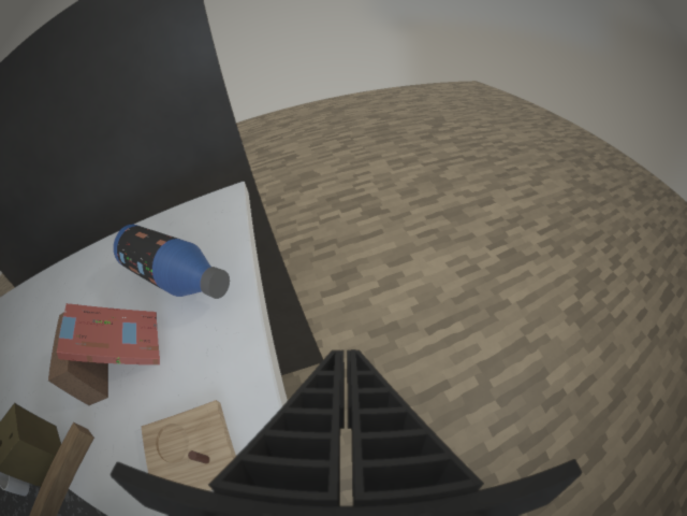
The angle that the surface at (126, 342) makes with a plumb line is 51°.
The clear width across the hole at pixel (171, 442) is 36 mm.
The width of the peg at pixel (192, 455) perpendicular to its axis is 8 mm.
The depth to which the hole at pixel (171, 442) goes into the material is 4 mm.
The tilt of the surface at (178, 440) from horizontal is 0°.
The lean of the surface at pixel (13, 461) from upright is 0°.
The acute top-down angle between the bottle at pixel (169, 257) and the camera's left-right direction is 24°.
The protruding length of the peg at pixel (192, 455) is 20 mm.
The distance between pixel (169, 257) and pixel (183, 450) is 188 mm.
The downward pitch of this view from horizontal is 45°.
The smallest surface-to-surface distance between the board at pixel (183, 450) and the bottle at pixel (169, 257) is 99 mm.
